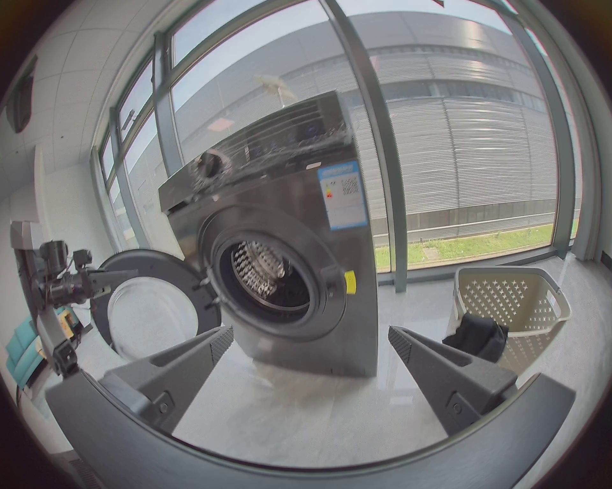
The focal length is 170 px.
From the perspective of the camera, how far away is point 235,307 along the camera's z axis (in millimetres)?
518

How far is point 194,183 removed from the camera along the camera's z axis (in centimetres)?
34.3

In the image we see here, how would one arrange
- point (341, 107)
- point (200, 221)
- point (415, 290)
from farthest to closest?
point (415, 290) > point (200, 221) > point (341, 107)

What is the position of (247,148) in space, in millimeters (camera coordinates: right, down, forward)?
(-113, -182, 278)

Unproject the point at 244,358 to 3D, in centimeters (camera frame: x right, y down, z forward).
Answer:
(-31.7, 58.4, 70.2)

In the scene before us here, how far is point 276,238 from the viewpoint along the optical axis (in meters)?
0.355

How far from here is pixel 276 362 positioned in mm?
610

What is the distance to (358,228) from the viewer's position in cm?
28.7

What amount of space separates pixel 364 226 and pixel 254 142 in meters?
0.254

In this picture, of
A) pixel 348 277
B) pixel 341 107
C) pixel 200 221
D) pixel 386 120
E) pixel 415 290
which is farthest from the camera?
pixel 415 290

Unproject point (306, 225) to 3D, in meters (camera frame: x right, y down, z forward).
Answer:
(0.000, -0.035, 0.315)

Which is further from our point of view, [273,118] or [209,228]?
[209,228]

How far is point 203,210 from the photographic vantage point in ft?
1.232

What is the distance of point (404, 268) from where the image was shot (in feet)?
2.656

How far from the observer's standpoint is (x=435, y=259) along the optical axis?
34.73 inches

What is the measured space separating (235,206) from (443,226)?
1050mm

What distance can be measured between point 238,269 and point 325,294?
327 millimetres

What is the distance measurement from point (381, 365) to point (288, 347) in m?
0.376

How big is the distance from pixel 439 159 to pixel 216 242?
1050 mm

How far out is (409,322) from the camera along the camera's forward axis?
668mm

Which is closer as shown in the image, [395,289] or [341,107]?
[341,107]

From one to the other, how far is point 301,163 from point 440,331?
0.857 metres

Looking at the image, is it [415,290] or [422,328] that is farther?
[415,290]
